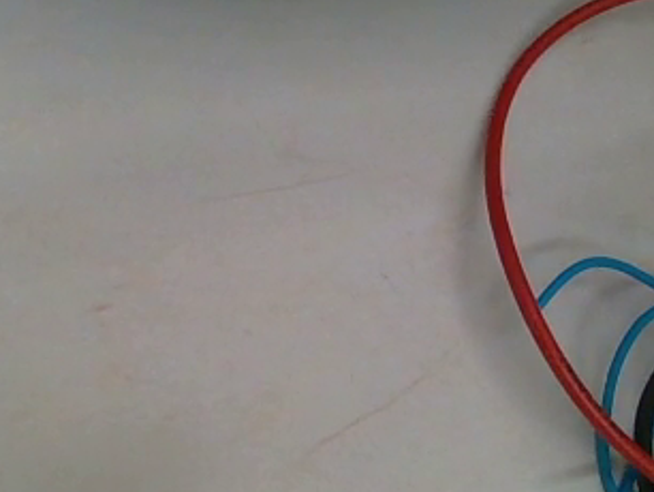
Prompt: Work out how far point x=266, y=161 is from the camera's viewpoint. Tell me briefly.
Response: The z-distance from the camera to point x=266, y=161 is 6 inches.

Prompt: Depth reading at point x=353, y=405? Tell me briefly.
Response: The range from the camera to point x=353, y=405 is 6 inches.

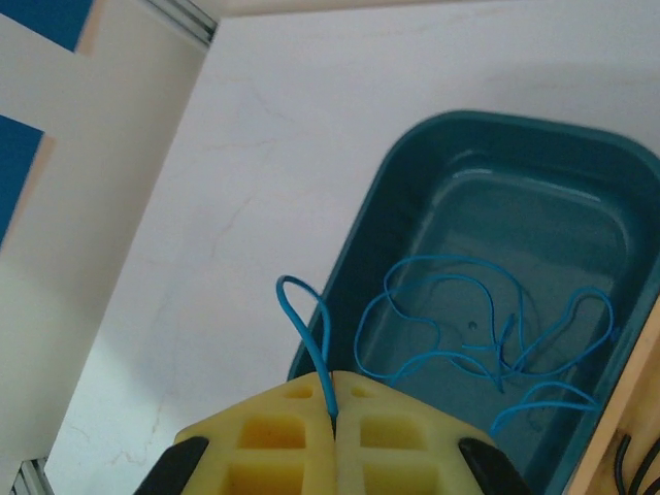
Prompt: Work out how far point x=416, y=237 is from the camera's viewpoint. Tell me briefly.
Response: The z-distance from the camera to point x=416, y=237 is 12 inches.

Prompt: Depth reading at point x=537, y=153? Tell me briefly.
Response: The range from the camera to point x=537, y=153 is 10 inches.

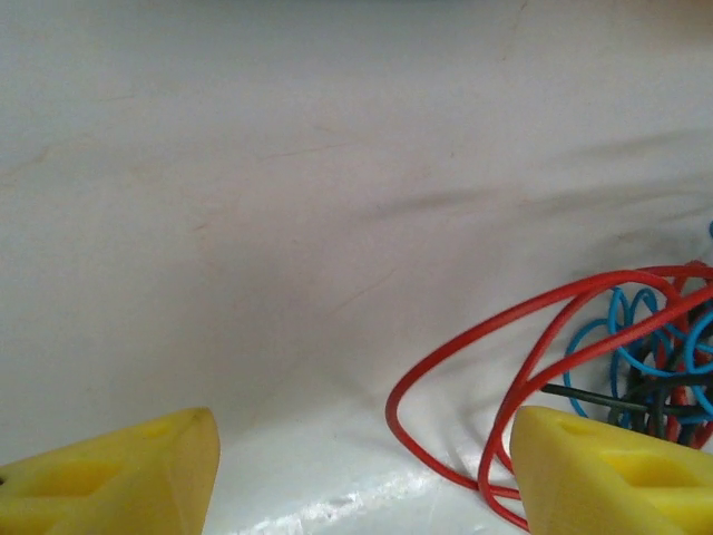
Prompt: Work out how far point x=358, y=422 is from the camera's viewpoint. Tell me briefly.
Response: The z-distance from the camera to point x=358, y=422 is 5 inches.

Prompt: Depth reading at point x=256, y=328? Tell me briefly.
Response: The range from the camera to point x=256, y=328 is 5 inches.

